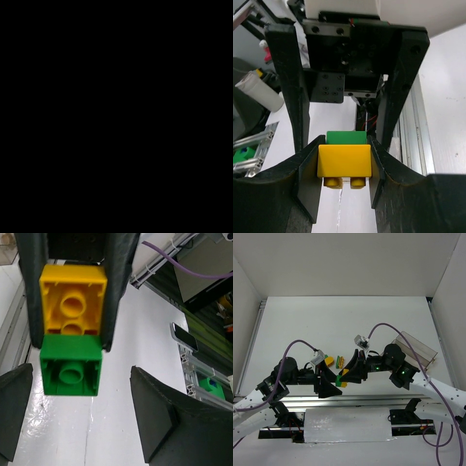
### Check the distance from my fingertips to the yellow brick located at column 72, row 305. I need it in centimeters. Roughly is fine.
5 centimetres

